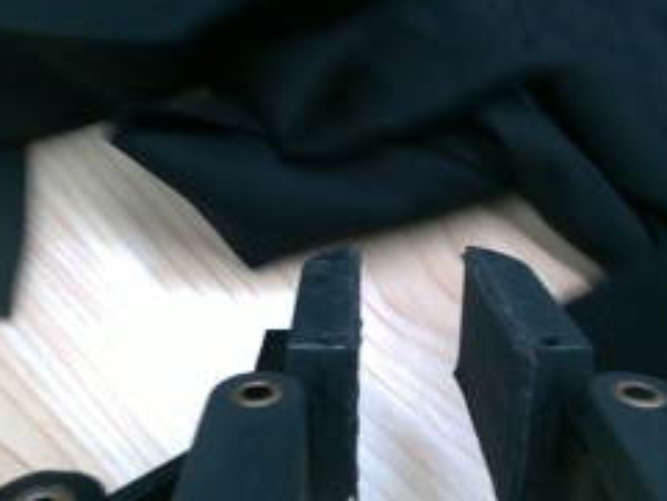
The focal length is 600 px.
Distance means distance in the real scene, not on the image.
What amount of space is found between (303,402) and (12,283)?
11.7 cm

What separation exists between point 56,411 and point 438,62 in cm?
12.6

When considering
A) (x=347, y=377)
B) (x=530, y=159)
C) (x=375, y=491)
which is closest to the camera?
(x=347, y=377)

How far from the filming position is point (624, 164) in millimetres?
162

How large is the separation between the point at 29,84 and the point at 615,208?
6.45 inches

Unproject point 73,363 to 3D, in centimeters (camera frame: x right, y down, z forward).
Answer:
(-6.1, 2.7, 14.4)

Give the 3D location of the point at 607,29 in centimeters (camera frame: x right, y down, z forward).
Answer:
(9.5, -7.6, 20.4)

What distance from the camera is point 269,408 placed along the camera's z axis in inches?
2.62

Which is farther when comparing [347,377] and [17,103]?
[17,103]

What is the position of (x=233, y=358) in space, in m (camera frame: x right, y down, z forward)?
(-0.024, 0.026, 0.145)

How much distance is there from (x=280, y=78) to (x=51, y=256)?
0.076 m

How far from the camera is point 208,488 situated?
0.181 ft

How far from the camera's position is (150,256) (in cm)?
16.1

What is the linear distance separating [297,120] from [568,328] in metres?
0.100

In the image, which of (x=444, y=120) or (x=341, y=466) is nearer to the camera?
(x=341, y=466)

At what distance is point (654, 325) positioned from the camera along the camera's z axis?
0.451ft

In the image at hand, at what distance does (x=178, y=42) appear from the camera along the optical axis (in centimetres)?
15.9

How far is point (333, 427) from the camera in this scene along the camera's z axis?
0.249 ft

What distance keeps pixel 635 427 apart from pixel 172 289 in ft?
0.389

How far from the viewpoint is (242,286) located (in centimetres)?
15.6

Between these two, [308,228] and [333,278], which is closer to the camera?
[333,278]

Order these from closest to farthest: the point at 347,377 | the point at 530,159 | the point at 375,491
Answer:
the point at 347,377 → the point at 375,491 → the point at 530,159

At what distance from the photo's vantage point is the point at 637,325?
0.452ft
